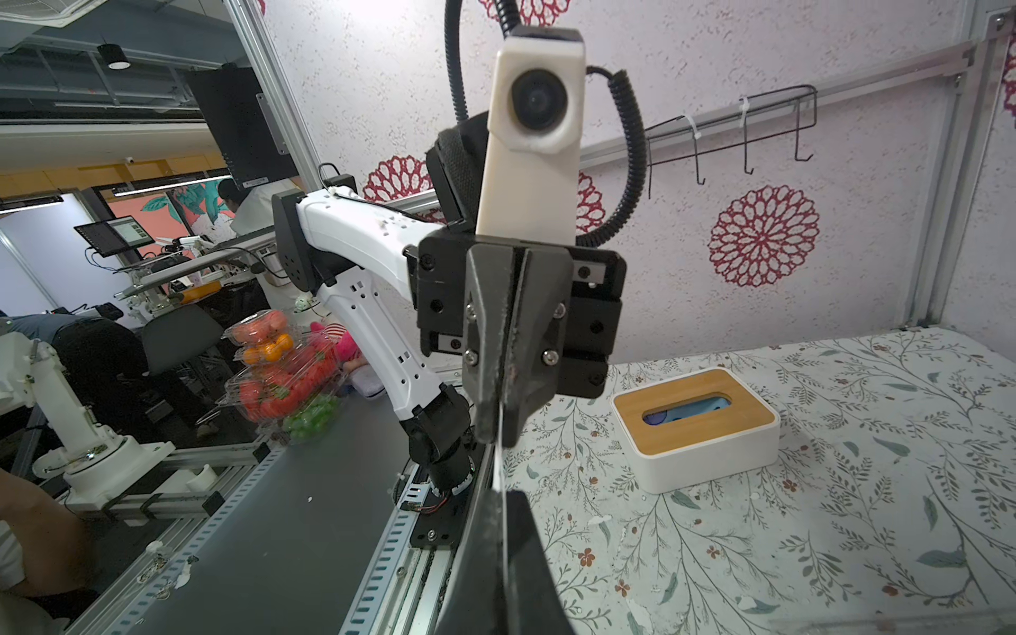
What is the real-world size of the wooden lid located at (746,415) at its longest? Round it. 7 inches.
